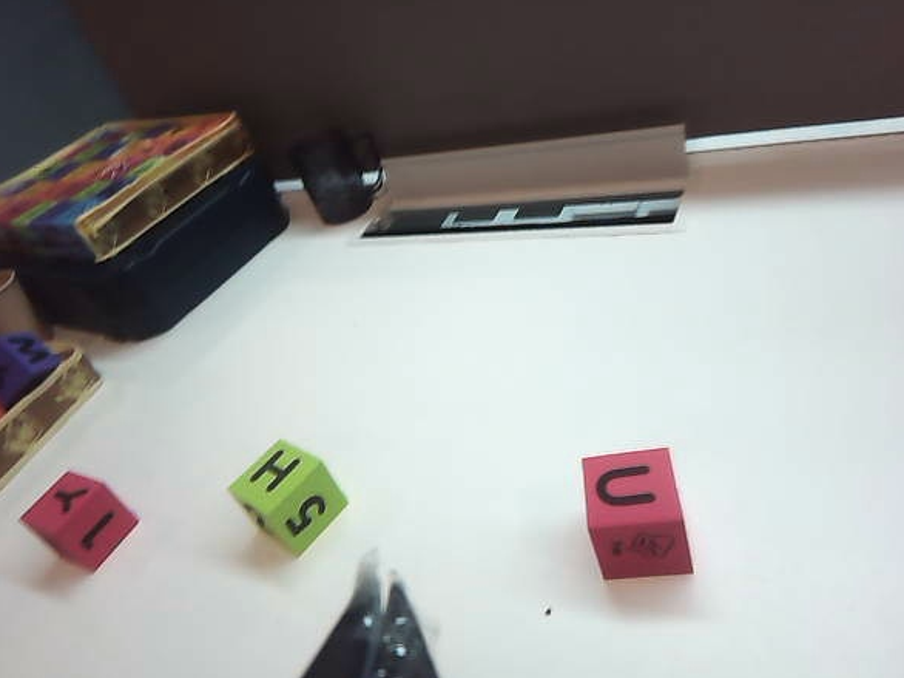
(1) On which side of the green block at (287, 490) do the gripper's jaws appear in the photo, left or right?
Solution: right
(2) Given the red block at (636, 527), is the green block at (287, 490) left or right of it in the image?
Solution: left
